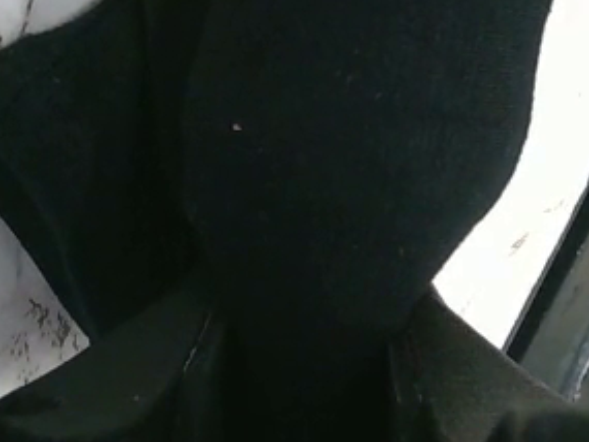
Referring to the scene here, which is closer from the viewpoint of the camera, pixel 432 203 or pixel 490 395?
pixel 490 395

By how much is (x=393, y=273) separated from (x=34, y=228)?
0.054 m

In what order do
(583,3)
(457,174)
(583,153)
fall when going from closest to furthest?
1. (457,174)
2. (583,3)
3. (583,153)

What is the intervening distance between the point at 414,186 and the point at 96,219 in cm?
4.9

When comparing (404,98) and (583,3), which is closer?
(404,98)

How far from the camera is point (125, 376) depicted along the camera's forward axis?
0.083 metres

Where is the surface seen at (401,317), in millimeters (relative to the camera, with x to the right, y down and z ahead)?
(13, 12, 101)

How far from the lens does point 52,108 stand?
0.354 feet

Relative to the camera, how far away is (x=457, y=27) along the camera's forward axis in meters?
0.092

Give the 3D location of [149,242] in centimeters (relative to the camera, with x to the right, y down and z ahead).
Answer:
(-2.2, 0.3, 12.6)

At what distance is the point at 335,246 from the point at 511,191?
143 mm

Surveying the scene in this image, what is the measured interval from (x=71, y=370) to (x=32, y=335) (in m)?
0.057

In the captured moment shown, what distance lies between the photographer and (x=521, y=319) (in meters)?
0.308

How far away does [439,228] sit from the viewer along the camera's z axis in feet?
0.322

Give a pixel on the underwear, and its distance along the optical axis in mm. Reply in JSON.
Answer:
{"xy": [348, 106], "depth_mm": 91}

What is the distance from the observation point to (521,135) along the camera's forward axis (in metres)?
0.104

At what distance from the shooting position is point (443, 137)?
0.094 meters

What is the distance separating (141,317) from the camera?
3.99 inches
